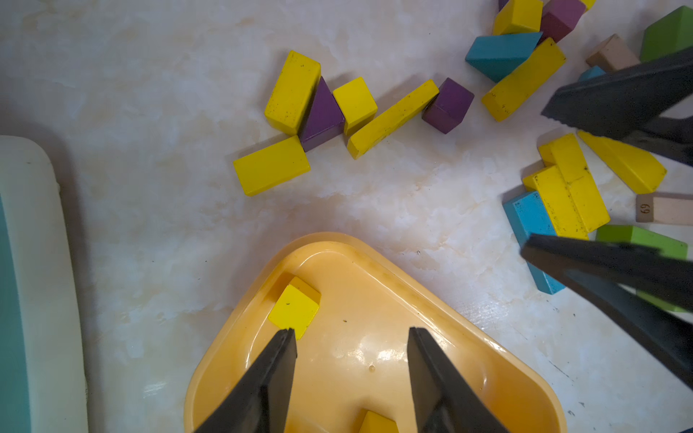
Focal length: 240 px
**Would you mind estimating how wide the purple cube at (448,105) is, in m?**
0.030 metres

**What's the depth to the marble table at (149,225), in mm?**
211 millimetres

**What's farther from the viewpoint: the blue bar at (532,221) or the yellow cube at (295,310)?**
the blue bar

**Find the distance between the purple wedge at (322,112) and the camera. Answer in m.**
0.204 metres

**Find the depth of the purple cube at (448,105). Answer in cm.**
21.5 centimetres

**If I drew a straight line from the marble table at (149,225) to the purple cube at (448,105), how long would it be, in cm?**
28.0 centimetres

